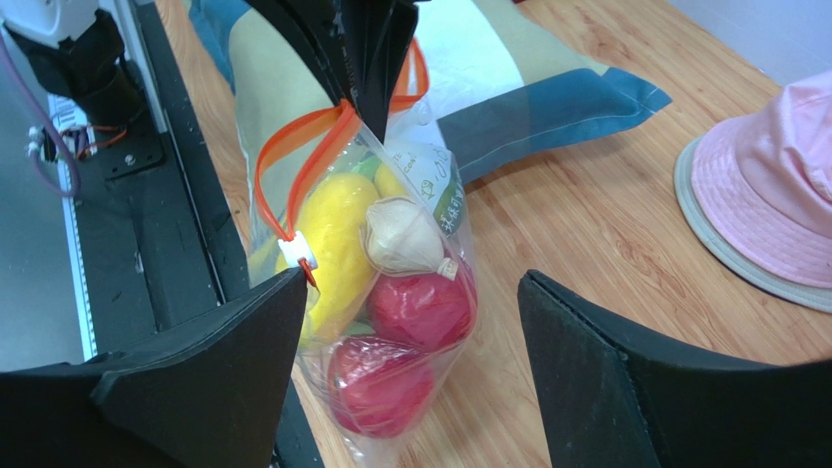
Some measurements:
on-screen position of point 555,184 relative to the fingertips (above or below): above
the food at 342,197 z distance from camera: 23 centimetres
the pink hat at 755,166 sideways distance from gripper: right: 33 centimetres
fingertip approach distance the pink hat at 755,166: 22 centimetres
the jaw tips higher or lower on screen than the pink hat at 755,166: lower
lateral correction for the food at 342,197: left
